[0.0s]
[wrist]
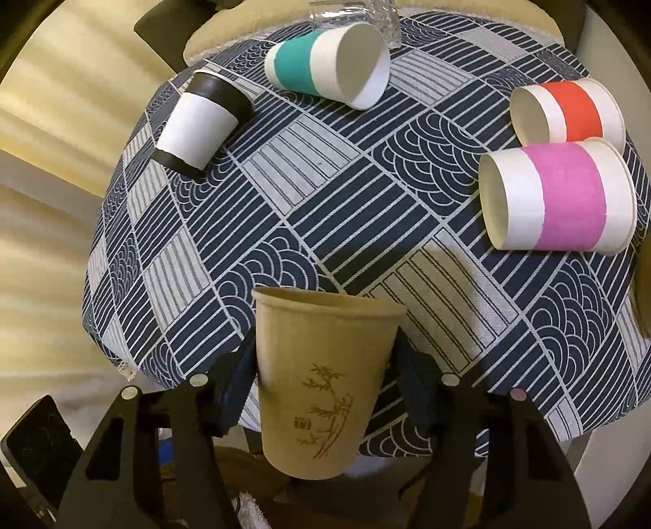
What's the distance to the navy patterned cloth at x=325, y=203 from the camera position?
Approximately 6.6 inches.
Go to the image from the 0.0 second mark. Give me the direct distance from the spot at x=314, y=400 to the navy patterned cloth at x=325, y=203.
Approximately 5.0 inches.
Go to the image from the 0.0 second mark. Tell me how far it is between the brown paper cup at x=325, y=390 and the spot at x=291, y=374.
Approximately 0.5 inches.
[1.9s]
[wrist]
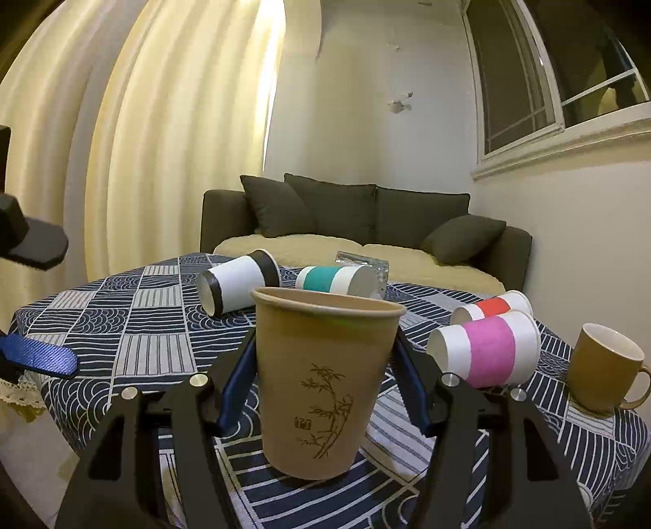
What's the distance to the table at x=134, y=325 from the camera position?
Approximately 8.6 inches.
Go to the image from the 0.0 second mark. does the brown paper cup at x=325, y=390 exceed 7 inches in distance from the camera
No.
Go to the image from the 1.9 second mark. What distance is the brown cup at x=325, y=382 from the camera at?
Approximately 3.2 inches.
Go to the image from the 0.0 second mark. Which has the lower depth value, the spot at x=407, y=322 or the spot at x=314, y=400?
The spot at x=314, y=400.
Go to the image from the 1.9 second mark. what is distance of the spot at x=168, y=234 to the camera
Approximately 38.8 inches.
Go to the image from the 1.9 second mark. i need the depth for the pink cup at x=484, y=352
Approximately 6.2 inches.
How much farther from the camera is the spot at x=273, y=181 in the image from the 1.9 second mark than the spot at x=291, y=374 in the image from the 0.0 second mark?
42.5 inches.
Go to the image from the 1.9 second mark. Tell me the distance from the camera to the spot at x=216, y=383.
Approximately 3.0 inches.
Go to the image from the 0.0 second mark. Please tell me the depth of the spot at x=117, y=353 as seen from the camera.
Approximately 8.7 inches.
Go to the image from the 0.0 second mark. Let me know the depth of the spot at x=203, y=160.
Approximately 7.6 inches.
